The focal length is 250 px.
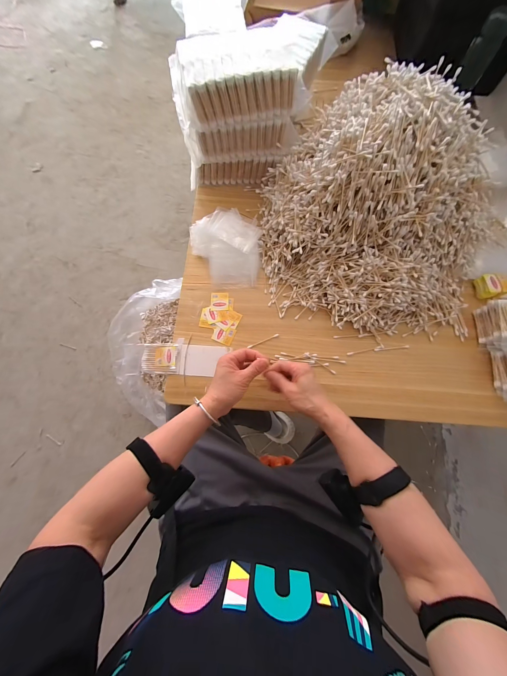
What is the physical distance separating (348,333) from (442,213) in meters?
0.260

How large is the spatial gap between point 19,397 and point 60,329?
329mm

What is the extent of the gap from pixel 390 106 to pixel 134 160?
1381 millimetres

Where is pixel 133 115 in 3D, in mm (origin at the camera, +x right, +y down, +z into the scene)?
(-650, -1205, 1331)

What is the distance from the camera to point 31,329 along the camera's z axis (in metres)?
1.162

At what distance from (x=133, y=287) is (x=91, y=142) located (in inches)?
37.59

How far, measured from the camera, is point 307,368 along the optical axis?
374 millimetres

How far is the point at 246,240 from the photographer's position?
53.1 centimetres

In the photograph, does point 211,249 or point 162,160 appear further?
point 162,160

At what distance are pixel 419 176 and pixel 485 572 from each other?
900 mm

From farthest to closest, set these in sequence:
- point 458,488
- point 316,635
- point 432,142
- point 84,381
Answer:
1. point 84,381
2. point 458,488
3. point 432,142
4. point 316,635

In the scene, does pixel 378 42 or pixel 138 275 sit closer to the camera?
pixel 378 42

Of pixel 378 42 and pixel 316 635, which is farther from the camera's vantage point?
pixel 378 42

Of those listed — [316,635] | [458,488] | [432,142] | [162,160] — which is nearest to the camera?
[316,635]

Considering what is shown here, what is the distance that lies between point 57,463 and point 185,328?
0.920 metres

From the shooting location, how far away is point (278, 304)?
520 millimetres

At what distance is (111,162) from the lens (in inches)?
52.83

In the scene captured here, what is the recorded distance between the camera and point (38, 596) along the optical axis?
20.9 centimetres

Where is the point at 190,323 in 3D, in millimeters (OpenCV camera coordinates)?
(-133, -29, 516)

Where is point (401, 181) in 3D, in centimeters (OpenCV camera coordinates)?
(24.3, -25.6, 40.4)

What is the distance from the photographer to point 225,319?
516mm

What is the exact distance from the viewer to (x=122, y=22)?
162.5 centimetres

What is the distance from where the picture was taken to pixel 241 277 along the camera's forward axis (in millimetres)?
534
